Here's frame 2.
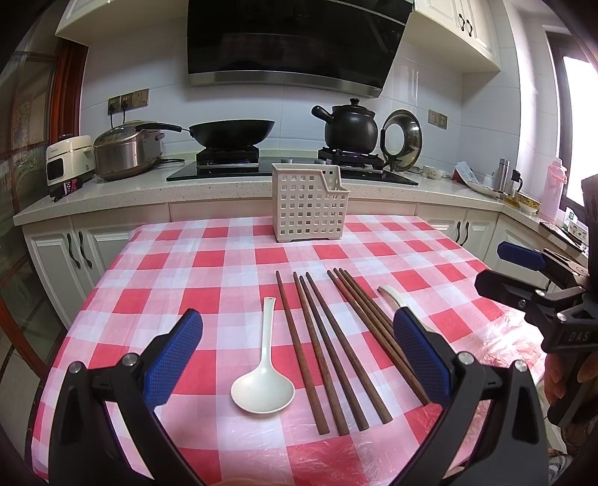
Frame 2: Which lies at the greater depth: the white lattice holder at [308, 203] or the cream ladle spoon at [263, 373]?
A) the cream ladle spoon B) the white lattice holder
B

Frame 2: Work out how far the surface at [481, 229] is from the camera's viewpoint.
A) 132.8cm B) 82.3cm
B

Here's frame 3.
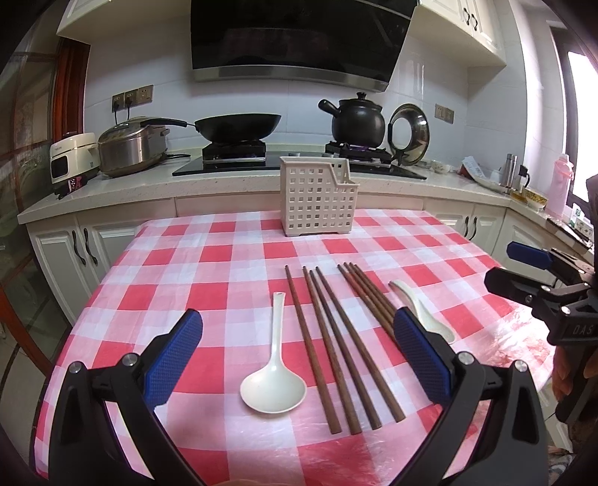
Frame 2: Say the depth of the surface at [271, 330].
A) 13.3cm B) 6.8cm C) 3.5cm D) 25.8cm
D

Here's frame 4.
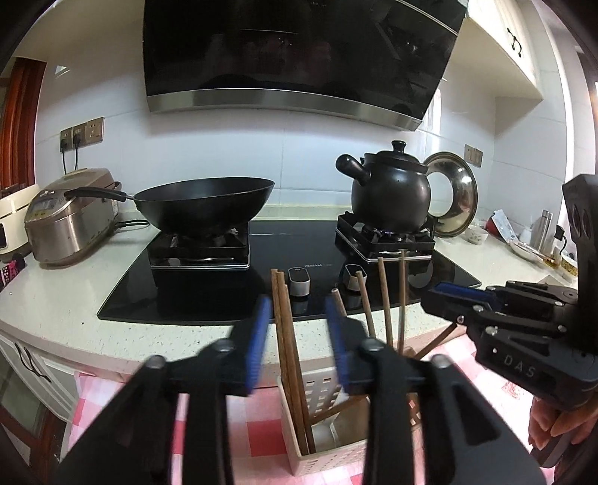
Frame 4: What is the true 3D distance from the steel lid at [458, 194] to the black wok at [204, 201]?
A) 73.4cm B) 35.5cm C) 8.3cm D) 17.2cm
A

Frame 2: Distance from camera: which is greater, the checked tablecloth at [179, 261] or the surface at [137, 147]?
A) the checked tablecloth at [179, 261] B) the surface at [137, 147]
B

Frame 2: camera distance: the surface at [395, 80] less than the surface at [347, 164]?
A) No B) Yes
A

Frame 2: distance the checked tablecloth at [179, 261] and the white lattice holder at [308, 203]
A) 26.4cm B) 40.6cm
A

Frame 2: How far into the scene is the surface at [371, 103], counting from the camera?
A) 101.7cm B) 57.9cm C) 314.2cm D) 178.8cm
A

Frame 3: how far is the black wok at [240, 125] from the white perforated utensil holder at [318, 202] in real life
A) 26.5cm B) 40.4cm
B

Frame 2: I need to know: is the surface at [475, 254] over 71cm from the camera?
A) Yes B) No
A

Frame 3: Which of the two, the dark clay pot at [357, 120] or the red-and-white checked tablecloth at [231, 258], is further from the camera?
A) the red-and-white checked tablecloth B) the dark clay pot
B

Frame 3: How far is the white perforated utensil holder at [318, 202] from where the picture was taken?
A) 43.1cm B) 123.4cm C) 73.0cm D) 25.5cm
A

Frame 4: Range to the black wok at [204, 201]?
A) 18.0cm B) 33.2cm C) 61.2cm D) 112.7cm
B

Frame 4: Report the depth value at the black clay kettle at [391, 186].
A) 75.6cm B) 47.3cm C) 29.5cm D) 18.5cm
B

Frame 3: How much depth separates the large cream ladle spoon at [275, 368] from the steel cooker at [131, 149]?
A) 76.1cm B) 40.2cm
B

